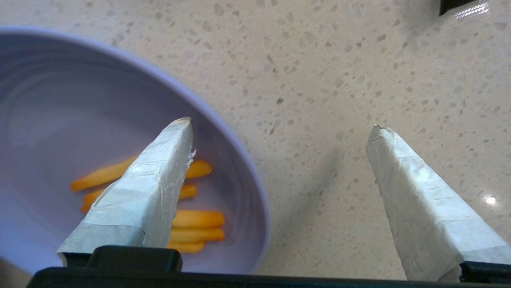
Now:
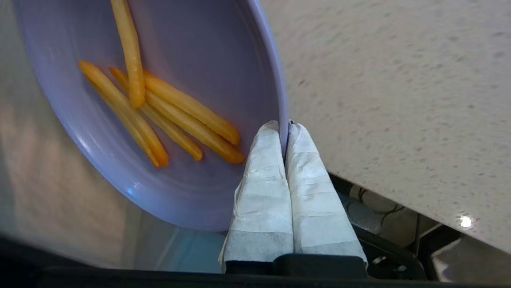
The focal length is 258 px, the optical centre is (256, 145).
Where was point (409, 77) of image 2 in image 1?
[393, 272]
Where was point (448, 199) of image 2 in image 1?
out of view
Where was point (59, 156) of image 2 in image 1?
out of view
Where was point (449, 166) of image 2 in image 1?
out of view
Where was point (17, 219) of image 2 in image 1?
out of view
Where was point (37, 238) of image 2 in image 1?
out of view
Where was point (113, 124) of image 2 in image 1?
out of view
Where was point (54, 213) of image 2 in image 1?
out of view
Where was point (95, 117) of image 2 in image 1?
out of view
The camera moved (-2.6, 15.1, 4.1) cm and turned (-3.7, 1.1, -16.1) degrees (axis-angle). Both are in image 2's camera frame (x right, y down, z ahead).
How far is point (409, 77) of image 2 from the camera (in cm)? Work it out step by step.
Match in image 1: (393, 272)
Lens distortion: small
Without the rotation = (393, 272) rotated by (3.7, -1.1, 16.1) degrees = (346, 282)
Parallax in y = 282 − 77 = 205 px
Pixels from centre = 282 − 145 = 137 px
Depth = (focal length × move down − pixels from centre × move ahead) ÷ parallax = (258 × 15.1 − 137 × 4.1) ÷ 205 = (3895.8 − 561.7) ÷ 205 = 3334.1 ÷ 205 = 16.3 cm
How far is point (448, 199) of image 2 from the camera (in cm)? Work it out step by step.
Match in image 1: out of view, so can't triangulate
Depth ≈ 19.8 cm
